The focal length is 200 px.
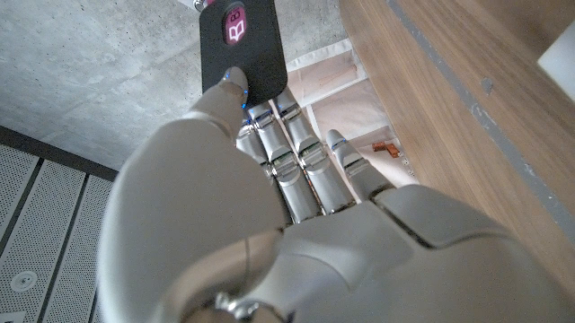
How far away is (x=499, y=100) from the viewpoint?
0.210 meters

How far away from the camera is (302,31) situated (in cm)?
78.3

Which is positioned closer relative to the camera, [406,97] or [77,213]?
[406,97]

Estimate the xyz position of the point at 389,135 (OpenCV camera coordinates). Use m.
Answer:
(0.291, -0.080, 0.548)

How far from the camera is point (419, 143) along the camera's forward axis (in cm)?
41.5

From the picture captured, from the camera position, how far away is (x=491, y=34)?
20.0 cm

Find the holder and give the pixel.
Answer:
[240, 40]

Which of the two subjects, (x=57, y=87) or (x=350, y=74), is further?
(x=57, y=87)

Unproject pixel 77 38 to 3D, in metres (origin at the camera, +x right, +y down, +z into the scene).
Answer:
(-0.690, -0.398, 0.672)

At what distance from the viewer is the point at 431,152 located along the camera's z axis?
1.229 ft

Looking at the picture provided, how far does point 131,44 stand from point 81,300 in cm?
114.6

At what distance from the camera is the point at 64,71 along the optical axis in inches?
29.66

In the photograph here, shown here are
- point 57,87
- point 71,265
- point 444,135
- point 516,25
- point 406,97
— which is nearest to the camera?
point 516,25

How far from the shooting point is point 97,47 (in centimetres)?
70.3

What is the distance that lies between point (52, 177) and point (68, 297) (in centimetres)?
55.3

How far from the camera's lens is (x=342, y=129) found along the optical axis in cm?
61.2

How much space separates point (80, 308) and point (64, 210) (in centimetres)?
45.4

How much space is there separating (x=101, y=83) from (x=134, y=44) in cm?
25.2
